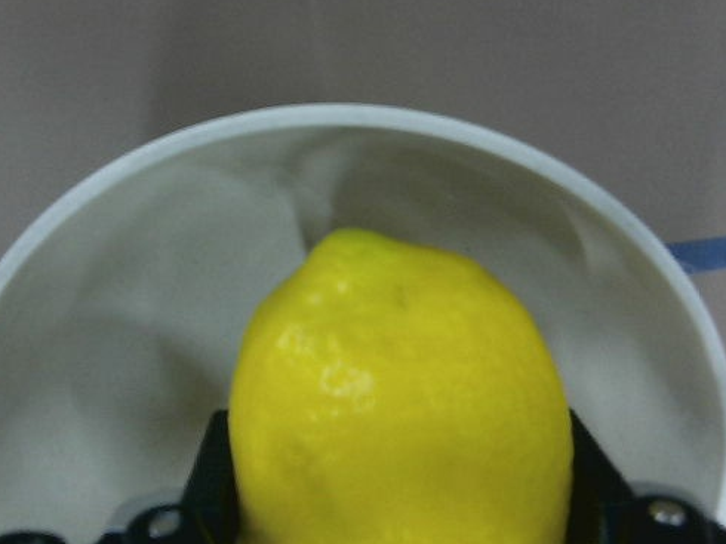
[request] In the wrist image, what vertical offset does the lemon at column 402, row 399 have from the end effector's pointing axis?
[A] up by 24 millimetres [B] down by 24 millimetres
[reply] A
